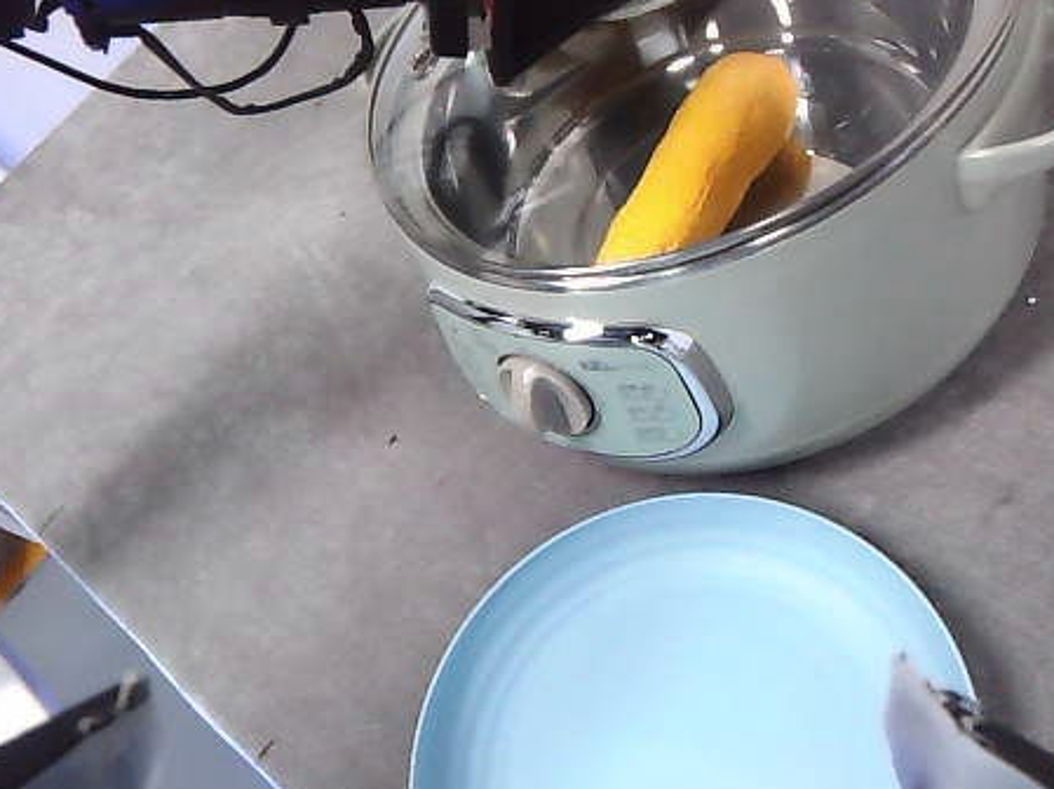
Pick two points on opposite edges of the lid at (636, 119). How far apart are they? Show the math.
Physical size ≈ 22.2 cm
Opposite edges: (379, 176), (1000, 39)
Apparent size = √((1000 - 379)² + (176 - 39)²) = 636 px
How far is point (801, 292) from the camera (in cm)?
33.5
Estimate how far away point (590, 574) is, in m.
0.427
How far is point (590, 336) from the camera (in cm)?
34.7
